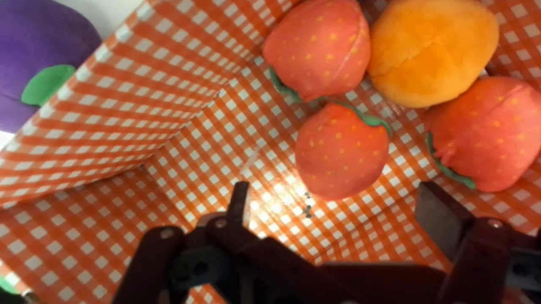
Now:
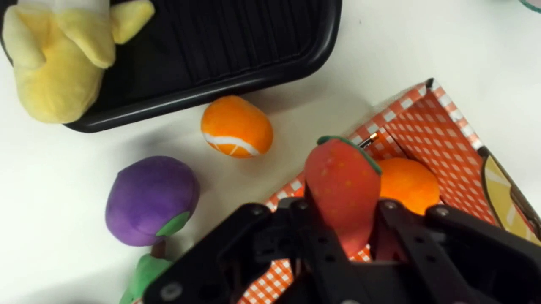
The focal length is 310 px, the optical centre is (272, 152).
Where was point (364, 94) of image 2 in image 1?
out of view
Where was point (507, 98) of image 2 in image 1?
out of view
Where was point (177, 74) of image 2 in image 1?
out of view
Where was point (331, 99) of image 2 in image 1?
out of view
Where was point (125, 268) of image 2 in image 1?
hidden
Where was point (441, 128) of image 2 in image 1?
out of view
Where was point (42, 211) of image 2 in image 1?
out of view
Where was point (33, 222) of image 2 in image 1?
out of view
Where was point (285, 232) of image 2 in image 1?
on the gripper
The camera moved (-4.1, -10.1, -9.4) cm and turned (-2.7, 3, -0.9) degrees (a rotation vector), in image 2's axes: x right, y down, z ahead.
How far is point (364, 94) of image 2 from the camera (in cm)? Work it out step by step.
In image 1: out of view, so can't triangulate
Depth ≈ 26.0 cm
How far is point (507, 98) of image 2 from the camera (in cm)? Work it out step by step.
In image 1: out of view, so can't triangulate
Depth ≈ 25.5 cm
